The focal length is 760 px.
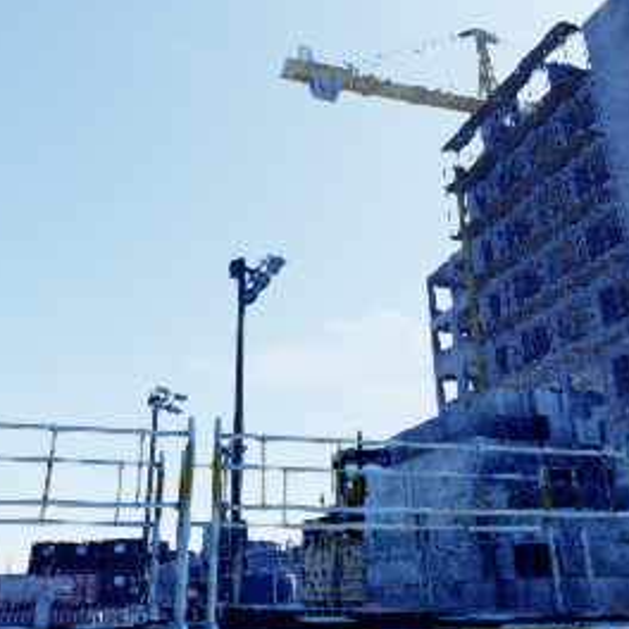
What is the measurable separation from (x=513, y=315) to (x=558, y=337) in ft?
11.7

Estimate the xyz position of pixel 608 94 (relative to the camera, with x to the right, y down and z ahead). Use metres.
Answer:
(17.46, -13.33, 43.95)

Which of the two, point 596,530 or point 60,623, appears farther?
point 60,623

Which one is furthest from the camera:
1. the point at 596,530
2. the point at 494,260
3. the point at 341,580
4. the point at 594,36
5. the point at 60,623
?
the point at 60,623

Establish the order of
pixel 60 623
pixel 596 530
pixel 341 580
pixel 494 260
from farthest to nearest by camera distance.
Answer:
1. pixel 60 623
2. pixel 494 260
3. pixel 341 580
4. pixel 596 530

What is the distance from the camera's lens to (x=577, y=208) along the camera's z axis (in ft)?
146

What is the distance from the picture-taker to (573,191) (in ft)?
154

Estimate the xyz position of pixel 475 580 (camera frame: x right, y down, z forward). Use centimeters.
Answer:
(220, 352, 1119)

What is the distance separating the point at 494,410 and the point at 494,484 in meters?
1.79

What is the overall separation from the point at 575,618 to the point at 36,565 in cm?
7359

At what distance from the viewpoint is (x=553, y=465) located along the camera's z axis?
39.2 ft

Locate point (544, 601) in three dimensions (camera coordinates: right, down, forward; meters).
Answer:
(2.65, 3.20, 9.44)

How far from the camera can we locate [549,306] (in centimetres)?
4869

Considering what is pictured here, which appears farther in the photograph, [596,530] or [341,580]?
[341,580]

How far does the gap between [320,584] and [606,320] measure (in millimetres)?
31387

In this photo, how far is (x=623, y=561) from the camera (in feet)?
32.2

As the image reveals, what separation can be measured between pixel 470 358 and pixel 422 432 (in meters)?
44.3

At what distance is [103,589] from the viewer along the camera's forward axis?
68.9 meters

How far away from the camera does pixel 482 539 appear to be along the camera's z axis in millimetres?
11234

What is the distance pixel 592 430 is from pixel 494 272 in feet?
140

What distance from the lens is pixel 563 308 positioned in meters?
47.3

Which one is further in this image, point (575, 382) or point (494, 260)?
point (494, 260)

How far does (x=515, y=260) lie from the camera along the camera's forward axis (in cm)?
5189
